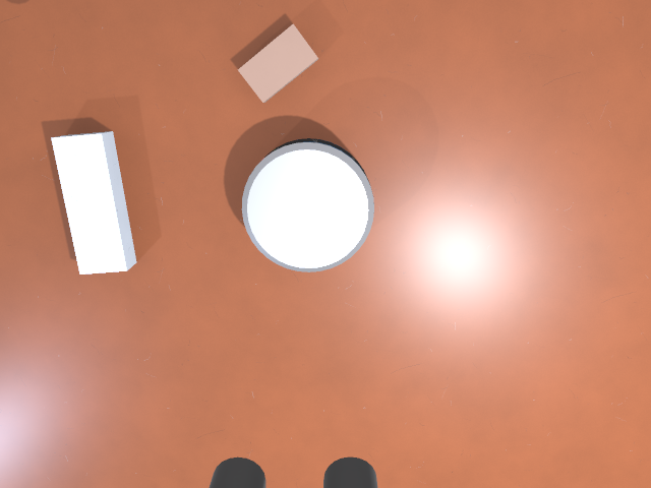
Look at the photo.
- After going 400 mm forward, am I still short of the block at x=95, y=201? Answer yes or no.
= no
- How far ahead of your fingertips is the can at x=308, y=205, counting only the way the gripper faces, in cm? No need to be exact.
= 23
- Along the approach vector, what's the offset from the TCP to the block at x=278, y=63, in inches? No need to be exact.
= 10
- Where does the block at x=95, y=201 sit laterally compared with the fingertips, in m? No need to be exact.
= left 0.15
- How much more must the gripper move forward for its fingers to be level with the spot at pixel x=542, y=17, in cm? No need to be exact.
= 26
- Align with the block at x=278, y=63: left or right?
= left
